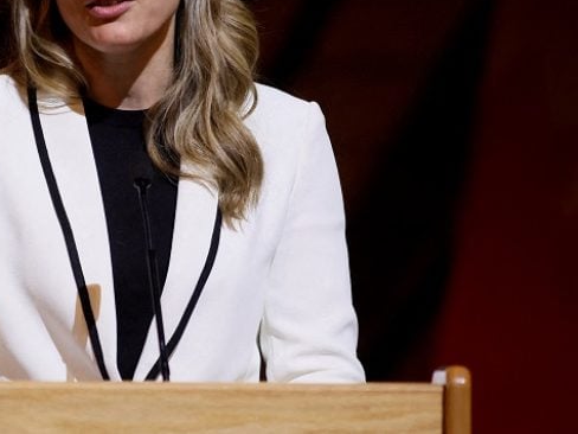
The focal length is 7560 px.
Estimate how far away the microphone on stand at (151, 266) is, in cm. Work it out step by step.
Endpoints: (145, 178), (158, 376)
True size ≈ 18.7 cm
Size in the image = √((158 - 145)² + (376 - 178)²) = 198 px
Depth = focal length × true size / size in the image = 7560 × 18.7 / 198 = 714.0 cm
